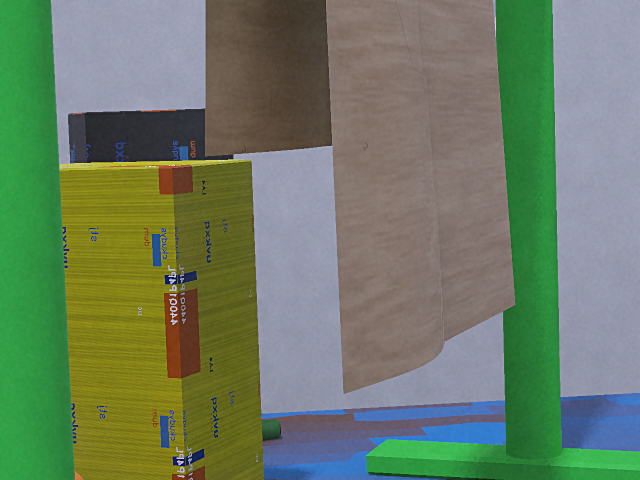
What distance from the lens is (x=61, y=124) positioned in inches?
126.95

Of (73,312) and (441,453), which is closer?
(73,312)

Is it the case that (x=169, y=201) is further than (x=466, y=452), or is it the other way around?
(x=466, y=452)

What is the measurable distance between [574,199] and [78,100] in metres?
1.126

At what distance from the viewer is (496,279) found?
0.517 metres

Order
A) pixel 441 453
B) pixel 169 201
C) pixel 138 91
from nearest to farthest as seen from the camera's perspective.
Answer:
1. pixel 169 201
2. pixel 441 453
3. pixel 138 91

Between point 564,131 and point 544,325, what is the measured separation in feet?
7.777

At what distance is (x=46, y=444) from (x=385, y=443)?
1.566ft

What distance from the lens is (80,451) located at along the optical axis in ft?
1.864

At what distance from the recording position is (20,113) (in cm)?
24.1

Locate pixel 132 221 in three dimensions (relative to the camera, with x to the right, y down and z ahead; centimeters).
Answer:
(-7.2, -0.7, 54.8)

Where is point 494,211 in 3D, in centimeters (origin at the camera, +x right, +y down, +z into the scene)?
(6.4, -1.0, 51.8)

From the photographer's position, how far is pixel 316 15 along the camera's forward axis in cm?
45.5

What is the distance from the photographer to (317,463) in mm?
727

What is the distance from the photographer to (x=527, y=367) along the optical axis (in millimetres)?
667

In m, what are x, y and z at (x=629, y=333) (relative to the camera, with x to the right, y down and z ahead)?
(0.652, 0.197, 2.994)

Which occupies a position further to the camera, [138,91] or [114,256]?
[138,91]

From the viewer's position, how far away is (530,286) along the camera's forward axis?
0.663m

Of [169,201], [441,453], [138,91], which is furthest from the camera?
[138,91]

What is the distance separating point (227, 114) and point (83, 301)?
18.9cm

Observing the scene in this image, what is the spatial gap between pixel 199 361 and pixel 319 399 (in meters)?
2.613

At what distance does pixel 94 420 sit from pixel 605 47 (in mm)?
2527

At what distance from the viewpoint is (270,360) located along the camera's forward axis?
3169mm
